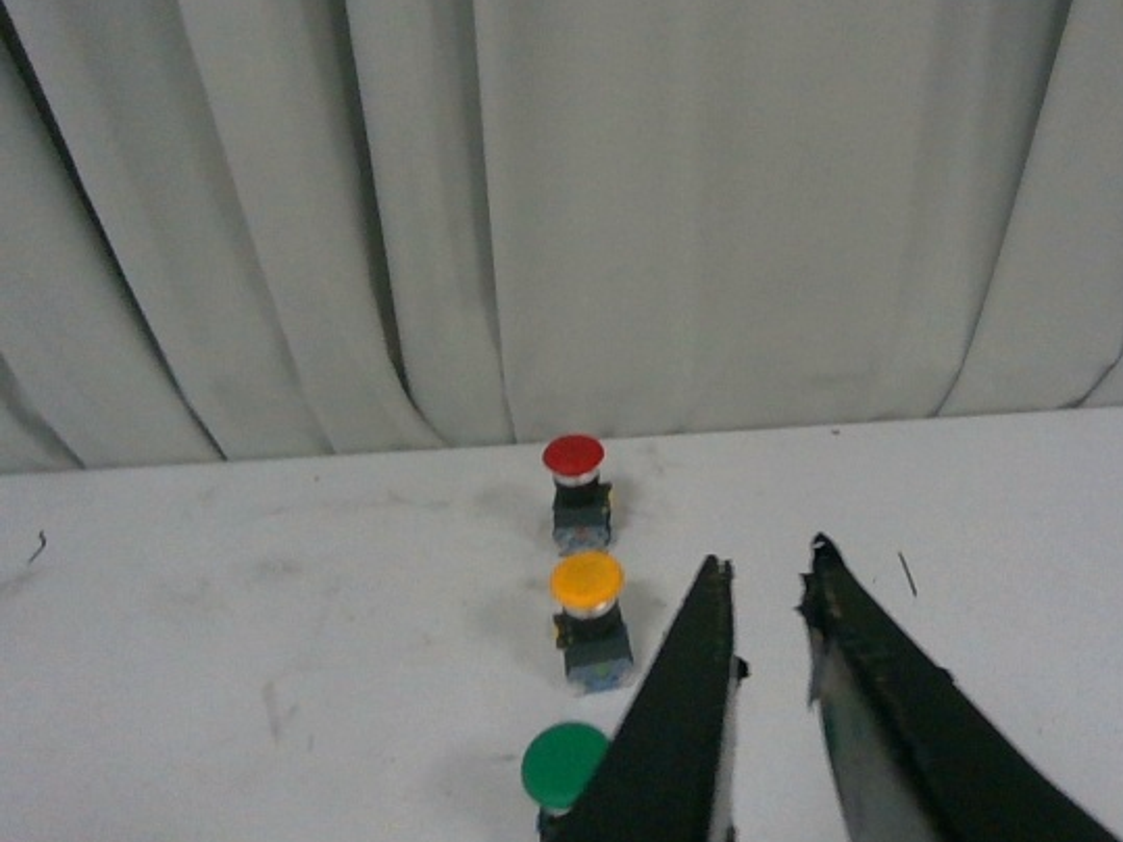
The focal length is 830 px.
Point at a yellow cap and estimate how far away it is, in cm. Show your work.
Location: (586, 580)
Endpoints: (550, 586), (622, 576)
Size in pixels = √((622 - 550)² + (586 - 576)²) = 73 px
Real size ≈ 3.7 cm
Depth = focal length · real size / size in pixels = 830 · 3.7 / 73 = 42.1 cm
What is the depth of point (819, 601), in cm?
9.0
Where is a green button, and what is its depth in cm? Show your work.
Location: (563, 757)
Endpoints: (536, 800), (583, 724)
Size in pixels = √((583 - 536)² + (800 - 724)²) = 89 px
Real size ≈ 3.4 cm
Depth = focal length · real size / size in pixels = 830 · 3.4 / 89 = 31.7 cm
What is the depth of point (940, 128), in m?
0.510
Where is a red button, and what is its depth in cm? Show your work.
Location: (571, 455)
Endpoints: (542, 456), (603, 456)
Size in pixels = 603 - 542 = 61 px
Real size ≈ 3.7 cm
Depth = focal length · real size / size in pixels = 830 · 3.7 / 61 = 50.3 cm
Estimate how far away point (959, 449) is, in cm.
63.1
